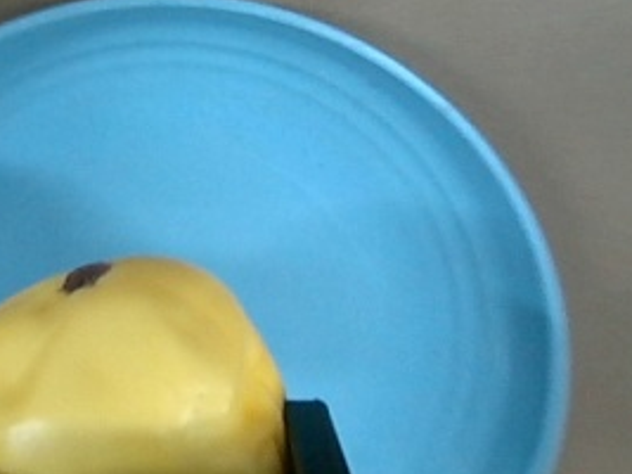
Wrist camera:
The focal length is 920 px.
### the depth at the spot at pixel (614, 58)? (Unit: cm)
I'd say 24.1 cm.

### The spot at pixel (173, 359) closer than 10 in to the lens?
Yes

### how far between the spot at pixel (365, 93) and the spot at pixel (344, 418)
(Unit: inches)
The distance is about 3.5 in.

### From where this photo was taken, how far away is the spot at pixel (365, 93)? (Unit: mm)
Estimated at 220 mm.

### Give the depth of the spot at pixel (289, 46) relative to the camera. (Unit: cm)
I'd say 21.5 cm.

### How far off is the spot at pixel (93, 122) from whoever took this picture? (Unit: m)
I'd estimate 0.221 m.

